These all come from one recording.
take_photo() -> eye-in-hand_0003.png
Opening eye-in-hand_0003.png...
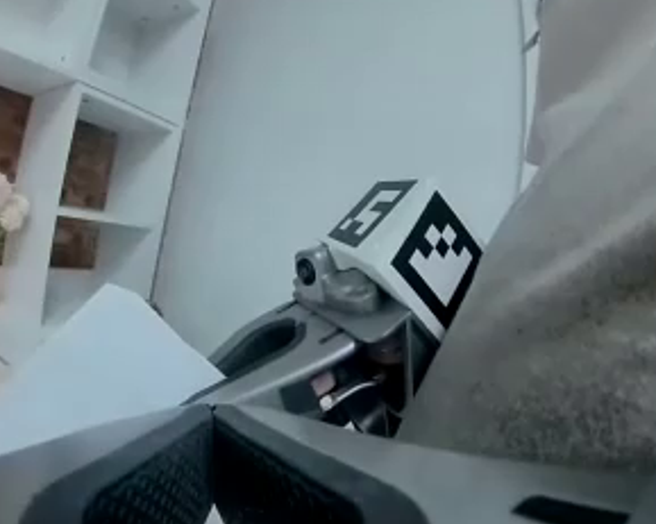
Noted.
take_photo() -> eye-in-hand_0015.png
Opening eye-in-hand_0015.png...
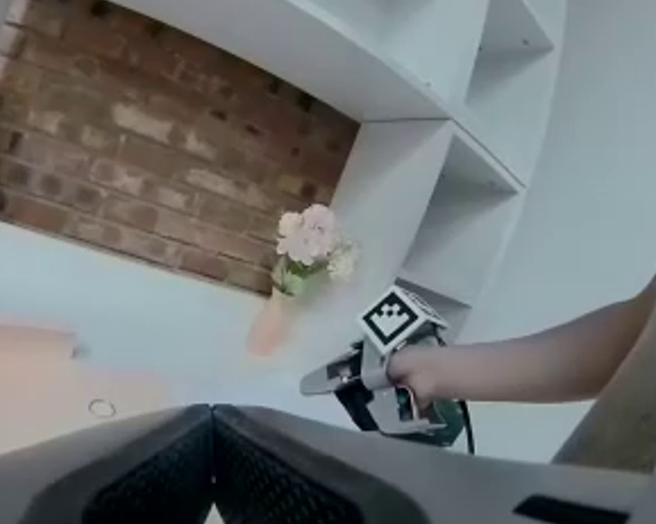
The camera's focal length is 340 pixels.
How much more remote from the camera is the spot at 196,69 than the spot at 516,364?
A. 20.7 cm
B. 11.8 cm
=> A. 20.7 cm
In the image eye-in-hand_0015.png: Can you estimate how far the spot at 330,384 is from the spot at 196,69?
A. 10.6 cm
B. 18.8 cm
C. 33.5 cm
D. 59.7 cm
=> D. 59.7 cm
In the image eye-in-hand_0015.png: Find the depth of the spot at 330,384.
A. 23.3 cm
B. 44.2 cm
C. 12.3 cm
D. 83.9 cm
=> B. 44.2 cm
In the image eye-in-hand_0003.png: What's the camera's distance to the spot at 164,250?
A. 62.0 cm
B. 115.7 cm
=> B. 115.7 cm
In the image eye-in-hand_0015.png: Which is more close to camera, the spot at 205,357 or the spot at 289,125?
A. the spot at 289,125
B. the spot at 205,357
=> B. the spot at 205,357
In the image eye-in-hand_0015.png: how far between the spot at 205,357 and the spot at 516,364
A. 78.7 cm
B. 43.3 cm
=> B. 43.3 cm
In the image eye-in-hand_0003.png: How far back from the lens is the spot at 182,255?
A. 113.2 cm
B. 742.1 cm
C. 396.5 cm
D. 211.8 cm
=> A. 113.2 cm
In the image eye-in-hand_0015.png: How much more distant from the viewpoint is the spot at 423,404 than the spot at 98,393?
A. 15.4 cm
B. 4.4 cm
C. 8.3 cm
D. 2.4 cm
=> C. 8.3 cm
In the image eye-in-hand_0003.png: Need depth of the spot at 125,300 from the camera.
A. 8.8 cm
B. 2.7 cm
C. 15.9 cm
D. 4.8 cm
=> C. 15.9 cm
